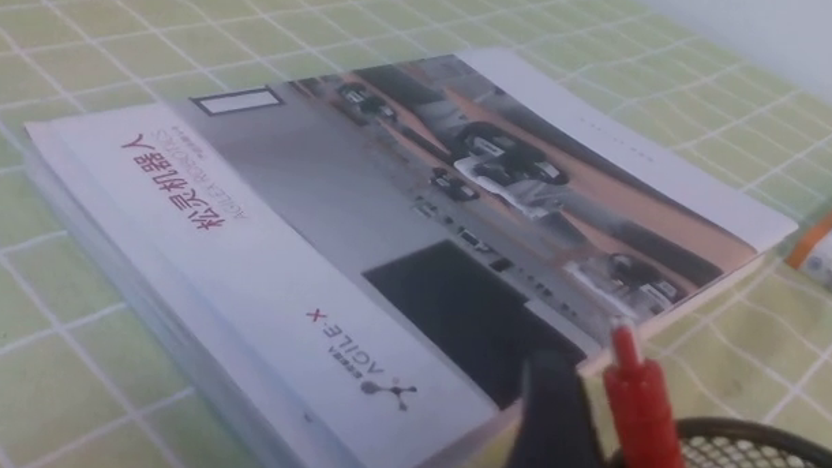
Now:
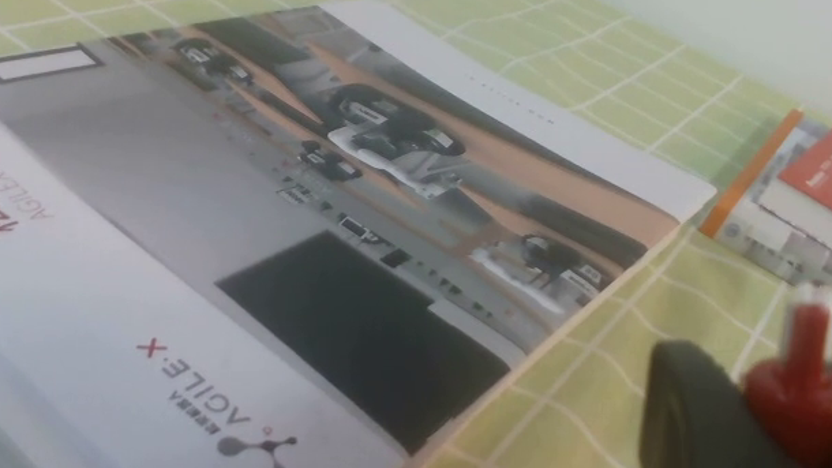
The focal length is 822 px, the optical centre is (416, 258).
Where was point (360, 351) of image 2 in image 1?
[468, 332]
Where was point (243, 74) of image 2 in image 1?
[389, 112]
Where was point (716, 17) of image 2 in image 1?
[831, 64]
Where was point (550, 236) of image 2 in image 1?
[634, 256]
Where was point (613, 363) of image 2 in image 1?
[684, 367]
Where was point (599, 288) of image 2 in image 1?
[672, 301]
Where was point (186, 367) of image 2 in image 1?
[339, 331]
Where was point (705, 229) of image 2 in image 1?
[791, 261]
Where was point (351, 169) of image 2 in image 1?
[470, 192]
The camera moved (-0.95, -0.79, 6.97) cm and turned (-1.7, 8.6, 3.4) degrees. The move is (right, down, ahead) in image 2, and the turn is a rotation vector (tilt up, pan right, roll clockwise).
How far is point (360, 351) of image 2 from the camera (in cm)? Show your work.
Same point in image 1: (468, 332)
Lens distortion: small
With the camera's turn undone = (468, 332) rotated by (1.7, -8.6, -3.4) degrees = (348, 308)
Shift in y = 308 − 351 = -43 px
Pixels from centre = 308 − 258 = 50 px
Depth = (focal length × move down − pixels from centre × move ahead) / shift = (822 × (-0.79) − 50 × 6.97) / (-43) = (-649.38 − 348.5) / (-43) = -997.88 / (-43) = 23.2 cm
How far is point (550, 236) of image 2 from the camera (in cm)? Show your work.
Same point in image 1: (634, 256)
Lens distortion: small
With the camera's turn undone = (634, 256) rotated by (1.7, -8.6, -3.4) degrees = (505, 223)
Shift in x = 505 − 550 = -45 px
Pixels from centre = 505 − 416 = 89 px
Depth = (focal length × move right − pixels from centre × move ahead) / shift = (822 × (-0.95) − 89 × 6.97) / (-45) = (-780.9 − 620.33) / (-45) = -1401.23 / (-45) = 31.1 cm
